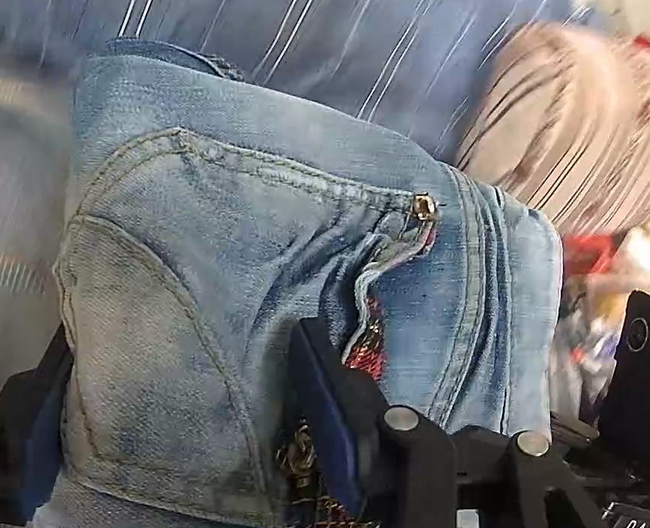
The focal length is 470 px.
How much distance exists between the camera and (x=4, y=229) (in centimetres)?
24.0

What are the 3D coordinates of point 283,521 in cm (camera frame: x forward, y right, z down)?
(10.1, -0.6, 6.2)

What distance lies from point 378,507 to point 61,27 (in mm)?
406

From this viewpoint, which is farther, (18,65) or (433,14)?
(433,14)

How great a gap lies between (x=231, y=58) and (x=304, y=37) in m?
0.080

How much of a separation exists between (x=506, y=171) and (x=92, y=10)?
0.513 metres

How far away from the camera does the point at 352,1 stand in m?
0.433

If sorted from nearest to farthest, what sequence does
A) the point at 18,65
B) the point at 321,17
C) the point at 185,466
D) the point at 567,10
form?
the point at 185,466, the point at 18,65, the point at 321,17, the point at 567,10

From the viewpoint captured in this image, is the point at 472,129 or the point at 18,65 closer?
the point at 18,65

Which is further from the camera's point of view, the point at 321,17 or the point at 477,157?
the point at 477,157

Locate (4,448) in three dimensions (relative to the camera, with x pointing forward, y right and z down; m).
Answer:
(0.065, -0.054, 0.035)

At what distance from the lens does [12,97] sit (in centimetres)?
27.8

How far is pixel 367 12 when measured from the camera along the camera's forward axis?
450 millimetres

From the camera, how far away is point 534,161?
1.791 ft

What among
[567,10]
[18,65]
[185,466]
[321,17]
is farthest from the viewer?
[567,10]

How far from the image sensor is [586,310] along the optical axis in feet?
2.453

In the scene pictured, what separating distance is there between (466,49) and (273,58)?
0.270 meters

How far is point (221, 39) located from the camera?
0.398 meters

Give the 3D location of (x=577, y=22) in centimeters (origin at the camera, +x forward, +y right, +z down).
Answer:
(62.3, 45.0, -36.5)

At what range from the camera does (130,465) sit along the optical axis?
0.092m

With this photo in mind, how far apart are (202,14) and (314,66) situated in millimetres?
140

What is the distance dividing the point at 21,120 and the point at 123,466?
0.297 m

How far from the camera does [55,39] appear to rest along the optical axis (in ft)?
1.040
